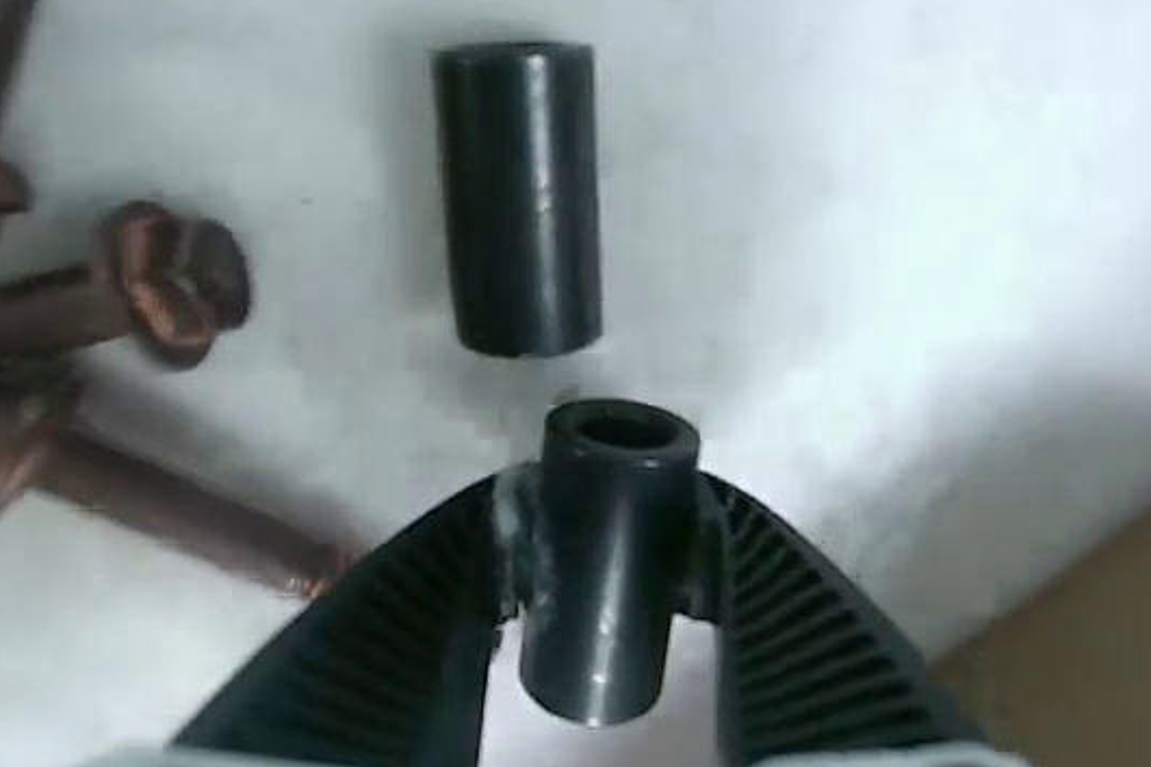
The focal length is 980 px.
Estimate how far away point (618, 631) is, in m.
0.116
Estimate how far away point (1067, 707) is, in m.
0.124
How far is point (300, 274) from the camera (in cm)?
12.5
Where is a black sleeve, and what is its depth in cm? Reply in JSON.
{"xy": [612, 581], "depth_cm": 11.4}
